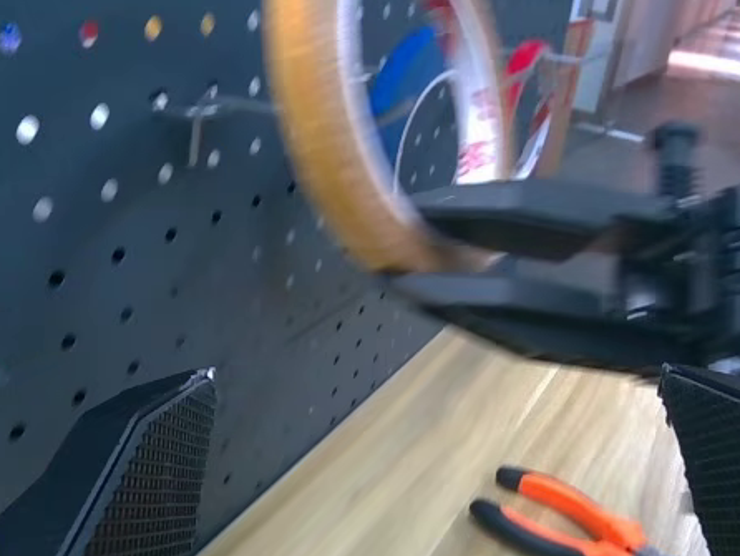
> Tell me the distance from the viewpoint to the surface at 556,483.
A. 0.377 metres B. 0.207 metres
A
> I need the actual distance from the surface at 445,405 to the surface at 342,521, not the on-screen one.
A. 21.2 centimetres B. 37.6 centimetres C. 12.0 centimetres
C
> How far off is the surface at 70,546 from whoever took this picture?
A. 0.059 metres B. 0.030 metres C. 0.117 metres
A
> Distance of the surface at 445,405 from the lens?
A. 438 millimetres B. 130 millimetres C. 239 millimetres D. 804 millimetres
A
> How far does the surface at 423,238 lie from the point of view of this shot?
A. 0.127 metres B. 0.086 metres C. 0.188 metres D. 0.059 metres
C
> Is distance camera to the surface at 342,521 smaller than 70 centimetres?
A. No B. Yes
B
